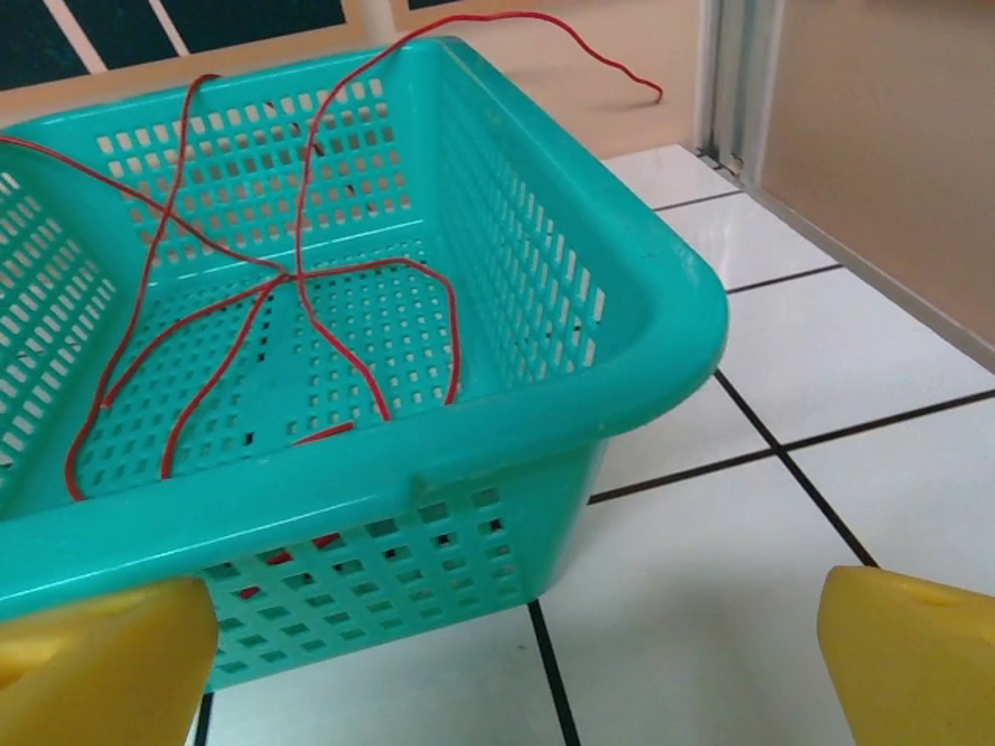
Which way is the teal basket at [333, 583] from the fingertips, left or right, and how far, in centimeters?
left by 3.9 cm
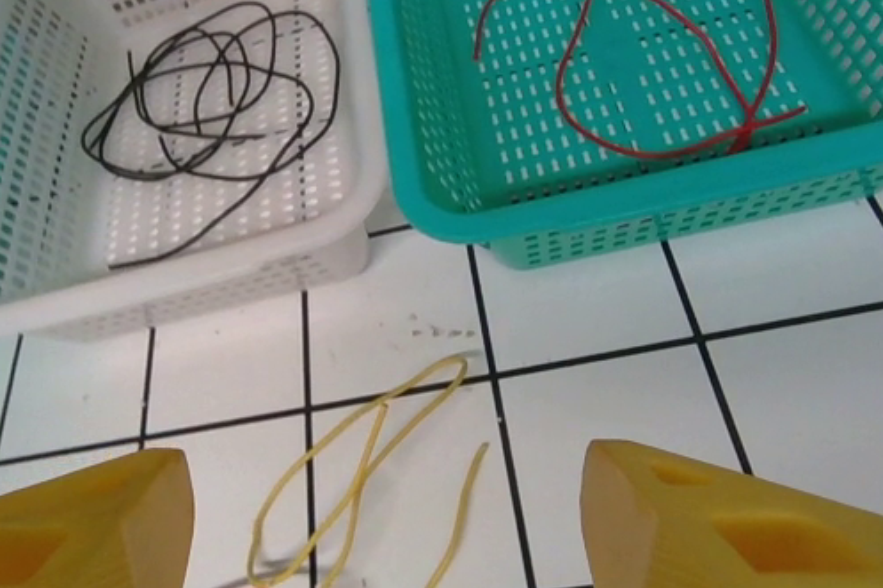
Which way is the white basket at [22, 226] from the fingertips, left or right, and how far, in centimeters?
left by 21.8 cm
